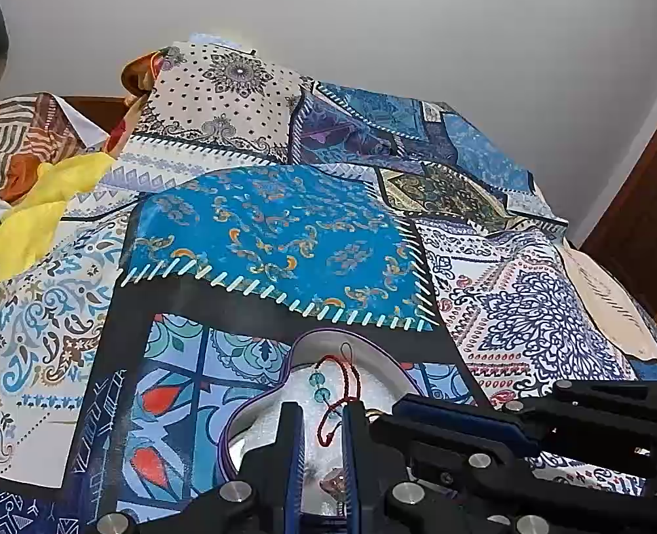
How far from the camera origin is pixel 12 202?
549 millimetres

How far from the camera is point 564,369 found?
0.219 m

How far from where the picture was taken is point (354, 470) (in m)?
0.085

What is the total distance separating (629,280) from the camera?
163.3 cm

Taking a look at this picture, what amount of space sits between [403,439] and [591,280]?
43.2cm

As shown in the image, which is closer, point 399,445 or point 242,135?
point 399,445

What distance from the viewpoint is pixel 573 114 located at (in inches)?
63.40

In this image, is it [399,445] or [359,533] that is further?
[399,445]

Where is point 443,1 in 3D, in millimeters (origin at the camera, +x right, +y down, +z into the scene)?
(427, -1015, 1236)

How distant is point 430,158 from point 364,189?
0.306 metres

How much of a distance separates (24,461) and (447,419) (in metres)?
0.202

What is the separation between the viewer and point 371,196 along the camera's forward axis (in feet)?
1.497

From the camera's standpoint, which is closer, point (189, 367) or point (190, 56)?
point (189, 367)

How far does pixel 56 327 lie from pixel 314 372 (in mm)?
154

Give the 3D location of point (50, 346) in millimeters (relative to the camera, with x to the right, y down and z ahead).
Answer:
(-161, 41, 189)

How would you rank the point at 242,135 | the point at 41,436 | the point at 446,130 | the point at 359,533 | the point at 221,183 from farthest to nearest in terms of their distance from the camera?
the point at 446,130 > the point at 242,135 > the point at 221,183 > the point at 41,436 > the point at 359,533

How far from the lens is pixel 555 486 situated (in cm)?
8.4

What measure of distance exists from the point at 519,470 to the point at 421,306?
0.656 ft

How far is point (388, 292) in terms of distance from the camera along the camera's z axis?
0.289 meters

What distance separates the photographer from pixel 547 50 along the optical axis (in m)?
1.380

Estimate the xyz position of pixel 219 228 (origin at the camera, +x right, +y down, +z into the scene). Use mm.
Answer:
(-71, -26, 258)

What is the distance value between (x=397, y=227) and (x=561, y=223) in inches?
18.42

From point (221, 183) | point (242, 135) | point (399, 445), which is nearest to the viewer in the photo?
point (399, 445)
